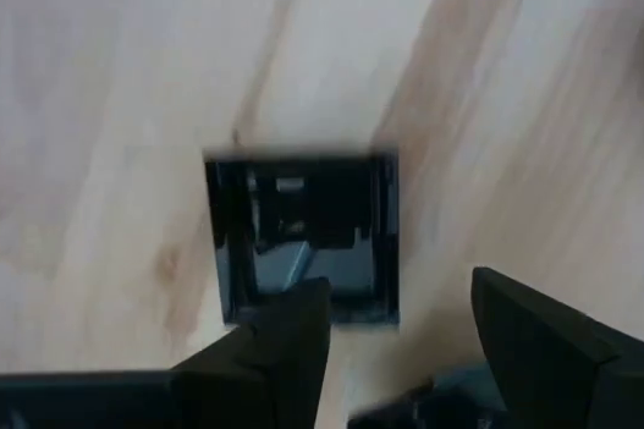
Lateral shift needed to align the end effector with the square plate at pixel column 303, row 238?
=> 0.031 m to the left.
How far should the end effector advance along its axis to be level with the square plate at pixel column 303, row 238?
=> 0.036 m.
